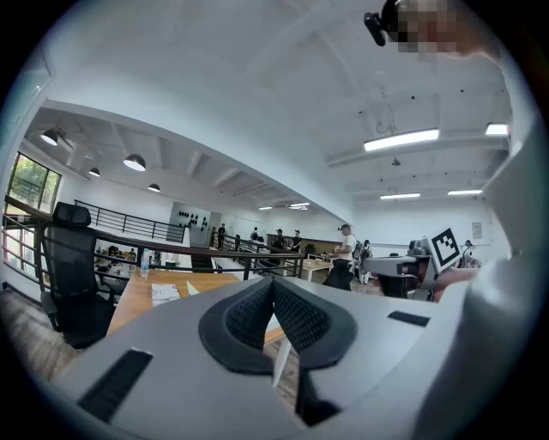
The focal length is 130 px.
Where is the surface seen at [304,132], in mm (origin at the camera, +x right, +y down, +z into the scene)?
(730, -1907, 2645)

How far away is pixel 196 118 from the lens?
120.2cm

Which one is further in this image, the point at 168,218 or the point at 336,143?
the point at 168,218

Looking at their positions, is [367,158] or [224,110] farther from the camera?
[367,158]

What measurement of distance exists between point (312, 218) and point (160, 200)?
7.754m

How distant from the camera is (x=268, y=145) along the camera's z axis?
196.2cm

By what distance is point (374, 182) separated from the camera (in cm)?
375.1

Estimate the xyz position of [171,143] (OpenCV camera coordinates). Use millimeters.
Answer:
(-3355, -2386, 3340)

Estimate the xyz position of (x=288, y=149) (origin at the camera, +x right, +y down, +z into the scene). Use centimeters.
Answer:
(31.0, -125.5, 231.5)

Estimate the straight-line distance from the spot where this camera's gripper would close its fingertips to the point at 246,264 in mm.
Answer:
1763

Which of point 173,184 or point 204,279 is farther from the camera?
point 173,184

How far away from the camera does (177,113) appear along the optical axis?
3.401ft

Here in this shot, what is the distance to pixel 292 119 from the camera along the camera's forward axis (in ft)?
7.740

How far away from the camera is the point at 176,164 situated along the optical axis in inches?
181.91

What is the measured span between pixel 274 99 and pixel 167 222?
6801mm

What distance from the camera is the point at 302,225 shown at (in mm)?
6843

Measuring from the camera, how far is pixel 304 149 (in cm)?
267.8

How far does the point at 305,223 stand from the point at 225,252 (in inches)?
226.50

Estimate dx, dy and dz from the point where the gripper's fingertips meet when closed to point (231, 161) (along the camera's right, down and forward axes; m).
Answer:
(-0.565, -0.774, 1.519)

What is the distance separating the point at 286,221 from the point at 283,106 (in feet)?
19.239

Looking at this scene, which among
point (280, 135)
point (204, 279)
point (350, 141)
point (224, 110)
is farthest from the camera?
point (350, 141)

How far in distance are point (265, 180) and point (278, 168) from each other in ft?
0.960

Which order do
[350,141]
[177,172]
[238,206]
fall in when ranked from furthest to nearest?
[238,206], [177,172], [350,141]

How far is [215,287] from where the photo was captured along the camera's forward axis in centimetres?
97.7

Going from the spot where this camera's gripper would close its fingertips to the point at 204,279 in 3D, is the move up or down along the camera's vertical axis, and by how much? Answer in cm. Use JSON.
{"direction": "down", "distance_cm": 55.4}

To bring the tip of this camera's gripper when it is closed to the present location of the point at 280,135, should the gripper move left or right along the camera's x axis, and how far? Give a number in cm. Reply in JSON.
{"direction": "right", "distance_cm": 15.0}

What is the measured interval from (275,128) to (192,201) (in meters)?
5.759
